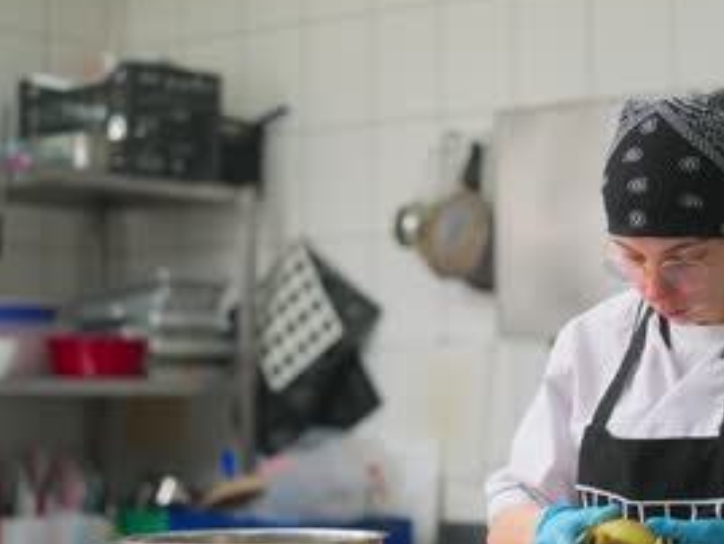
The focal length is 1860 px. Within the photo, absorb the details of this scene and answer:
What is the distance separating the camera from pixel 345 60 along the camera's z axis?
520 cm

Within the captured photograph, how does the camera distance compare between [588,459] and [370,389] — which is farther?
[370,389]

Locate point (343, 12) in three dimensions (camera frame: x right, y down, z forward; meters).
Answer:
(-0.05, -0.73, 5.22)

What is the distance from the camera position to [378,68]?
512 centimetres

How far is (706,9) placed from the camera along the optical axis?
446 cm

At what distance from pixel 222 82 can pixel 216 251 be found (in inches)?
19.6

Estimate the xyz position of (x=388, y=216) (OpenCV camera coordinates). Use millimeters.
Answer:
(74, -150, 5061)

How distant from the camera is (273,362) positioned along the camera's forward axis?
522cm

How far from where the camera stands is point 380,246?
5.08m

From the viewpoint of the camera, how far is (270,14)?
17.7ft

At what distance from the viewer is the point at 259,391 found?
5265 mm

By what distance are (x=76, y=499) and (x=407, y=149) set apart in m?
1.31

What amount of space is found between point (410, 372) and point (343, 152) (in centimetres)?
66

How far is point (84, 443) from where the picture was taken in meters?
5.63

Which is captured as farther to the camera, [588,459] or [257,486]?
[257,486]

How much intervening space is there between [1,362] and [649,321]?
2551mm

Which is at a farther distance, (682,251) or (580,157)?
(580,157)

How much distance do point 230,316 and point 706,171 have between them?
124 inches

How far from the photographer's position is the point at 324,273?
17.0ft

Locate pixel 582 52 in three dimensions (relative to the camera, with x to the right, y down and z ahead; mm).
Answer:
(558, -554, 4676)

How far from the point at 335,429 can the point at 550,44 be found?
4.03 feet
